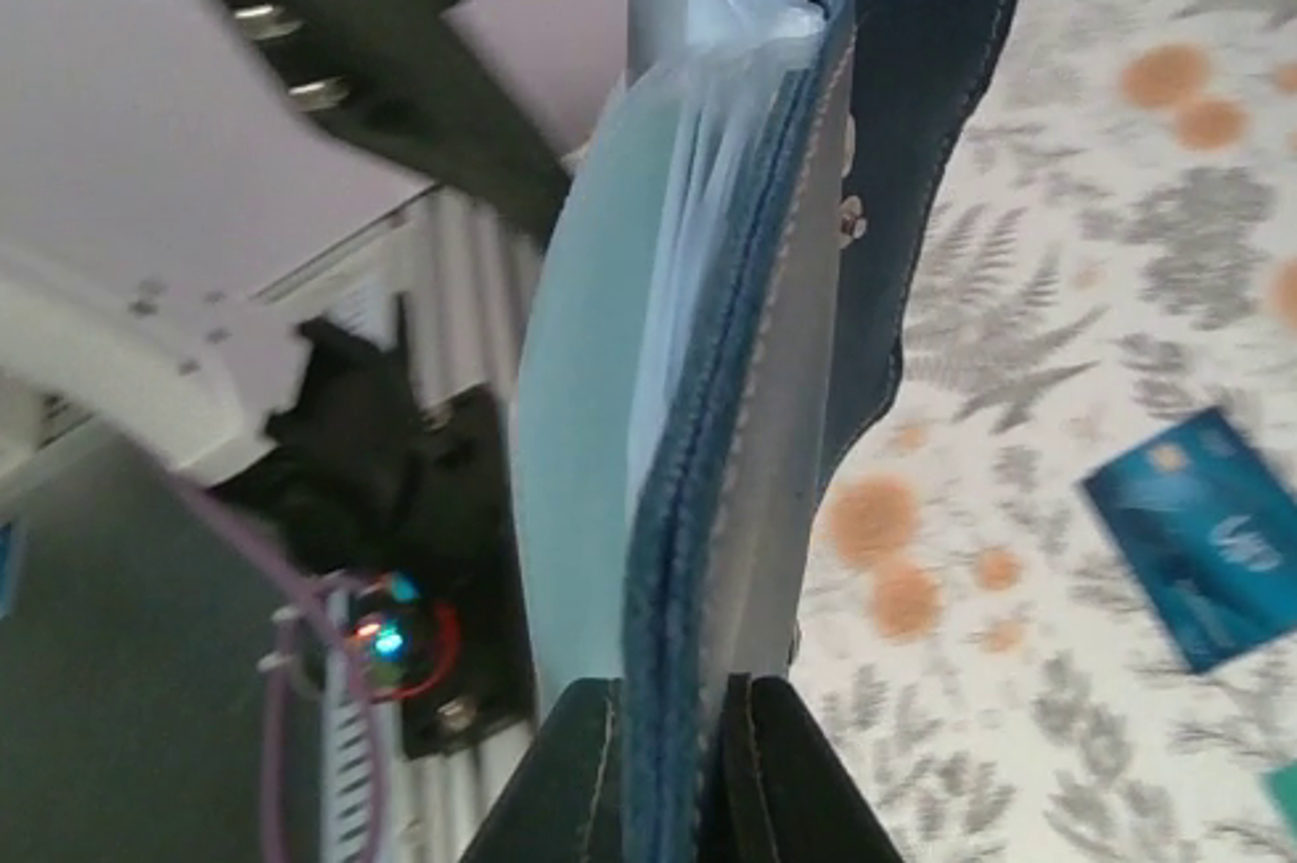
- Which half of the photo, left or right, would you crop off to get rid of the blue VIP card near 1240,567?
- right
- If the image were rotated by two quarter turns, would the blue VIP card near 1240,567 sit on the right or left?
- left
